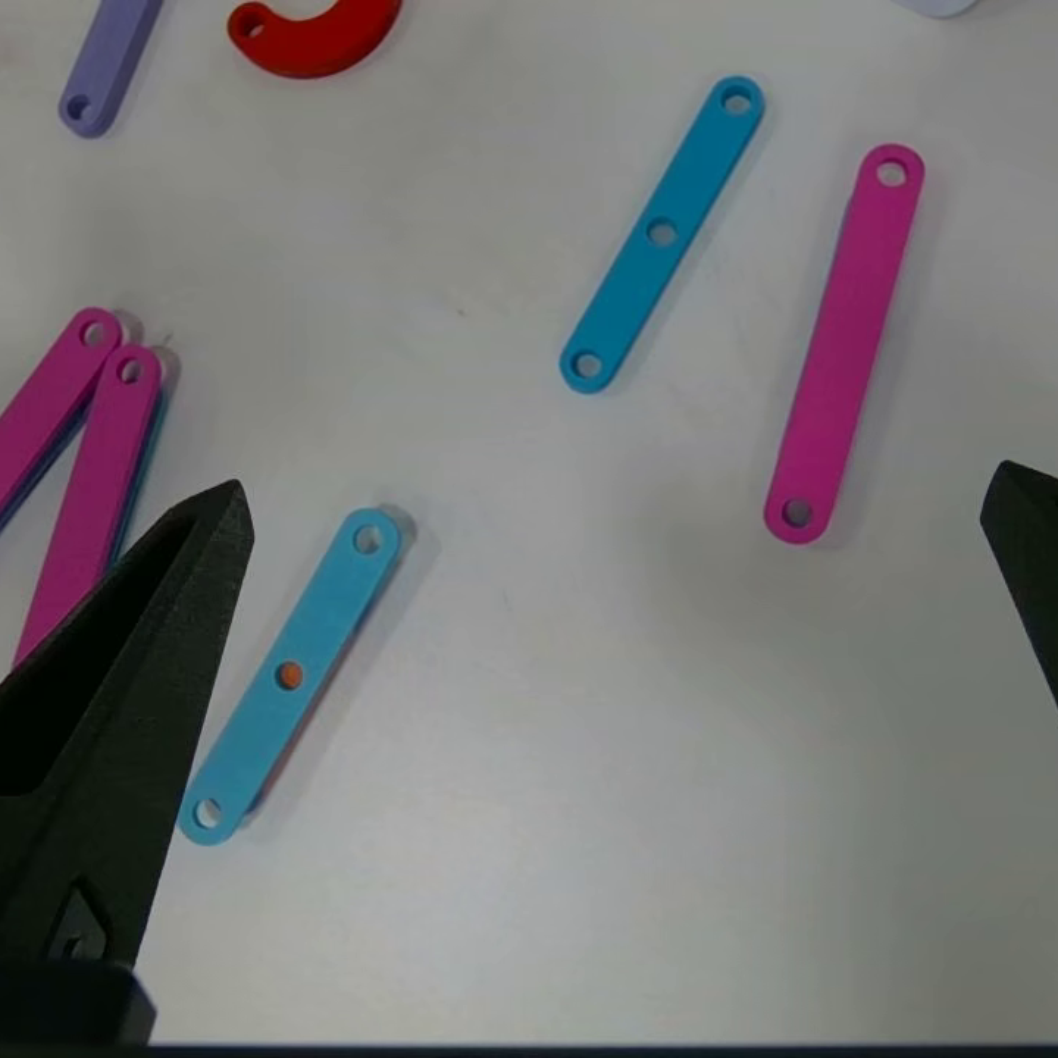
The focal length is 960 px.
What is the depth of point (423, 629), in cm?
31.4
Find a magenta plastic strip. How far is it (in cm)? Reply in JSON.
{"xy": [12, 453], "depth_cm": 32.8}
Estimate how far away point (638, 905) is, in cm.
29.4
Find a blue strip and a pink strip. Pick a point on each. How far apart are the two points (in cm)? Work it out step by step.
Blue strip: at (717, 141), depth ≈ 31.6 cm
Pink strip: at (848, 332), depth ≈ 29.9 cm
Gap in the image plane ≈ 7.7 cm
Depth gap = 31.6 - 29.9 = 1.7 cm
Straight-line distance = √(gap in the image plane² + depth gap²) = √(7.7² + 1.7²) = 7.9 cm
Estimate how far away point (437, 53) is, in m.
0.340
